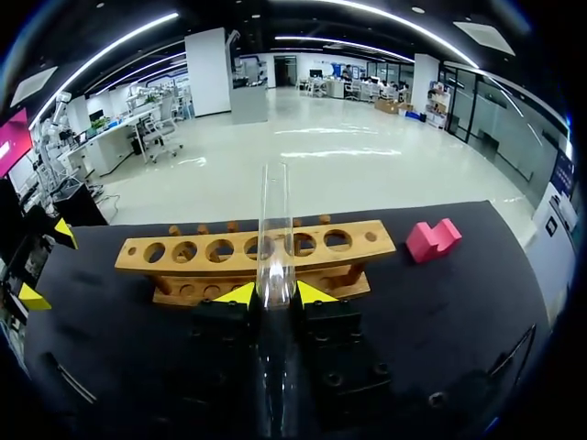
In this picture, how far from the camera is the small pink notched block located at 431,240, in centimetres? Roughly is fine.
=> 19
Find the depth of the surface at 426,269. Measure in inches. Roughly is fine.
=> 8
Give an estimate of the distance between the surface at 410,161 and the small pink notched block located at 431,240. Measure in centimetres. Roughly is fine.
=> 276
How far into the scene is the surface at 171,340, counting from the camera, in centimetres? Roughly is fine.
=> 14
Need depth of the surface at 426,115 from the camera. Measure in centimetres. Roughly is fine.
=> 420
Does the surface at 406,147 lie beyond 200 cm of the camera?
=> Yes
